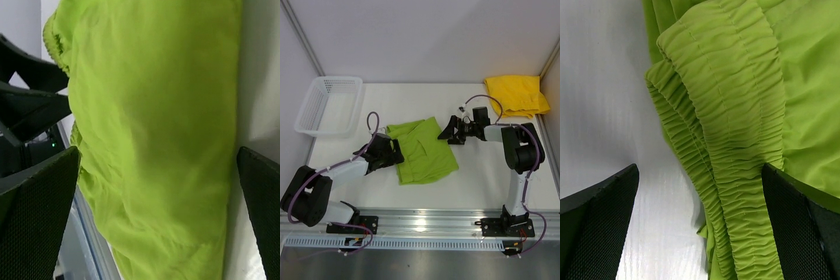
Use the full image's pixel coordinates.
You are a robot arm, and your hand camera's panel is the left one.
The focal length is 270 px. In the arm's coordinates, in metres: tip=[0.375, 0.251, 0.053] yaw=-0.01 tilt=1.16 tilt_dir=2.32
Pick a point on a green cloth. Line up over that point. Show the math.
Green cloth: at (157, 109)
Where the gripper would land: (160, 148)
Offset right in the image: about 0.003 m
Offset up in the image: about 0.022 m
Image right, in the arm's axes = (cos(yaw), sin(yaw)) = (cos(-0.01), sin(-0.01)) = (1.000, -0.010)
Image up, in the arm's axes = (-sin(yaw), cos(yaw)) = (0.010, 1.000)
Move = offset right * image right + offset up * image up = 0.003 * (1.000, -0.010) + 0.022 * (0.010, 1.000) = (0.003, 0.022) m
Target = tip + move = (0.375, 0.251) + (0.003, 0.022) = (0.378, 0.273) m
Length of the move = sqrt(0.003^2 + 0.022^2) = 0.022 m
Lined up before moving (within 0.02 m)? 0.022 >= 0.02, so no
